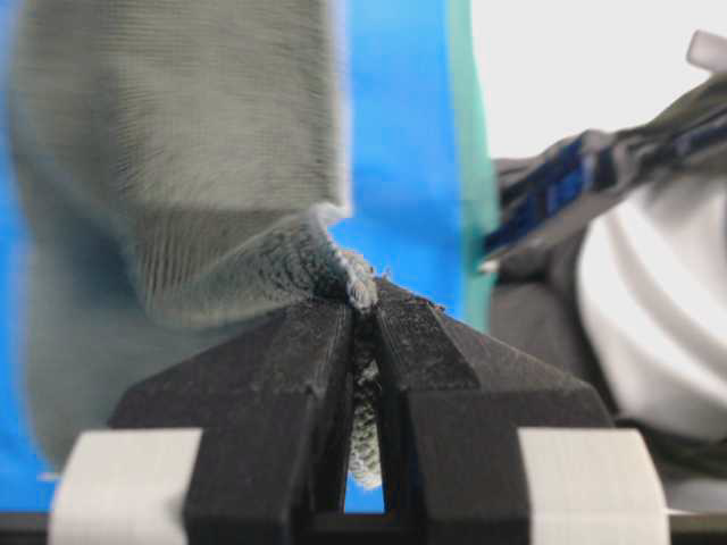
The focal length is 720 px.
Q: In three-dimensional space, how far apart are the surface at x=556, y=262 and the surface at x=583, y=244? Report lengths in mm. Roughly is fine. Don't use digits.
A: thirty-four millimetres
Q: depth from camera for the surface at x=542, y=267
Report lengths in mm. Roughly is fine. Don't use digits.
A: seven hundred sixty millimetres
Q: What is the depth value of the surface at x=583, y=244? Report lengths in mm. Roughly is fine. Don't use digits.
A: seven hundred thirty-eight millimetres
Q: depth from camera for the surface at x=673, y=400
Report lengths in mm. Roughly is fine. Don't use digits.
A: six hundred eighty-four millimetres
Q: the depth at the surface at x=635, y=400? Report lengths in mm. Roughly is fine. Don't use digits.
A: seven hundred four millimetres
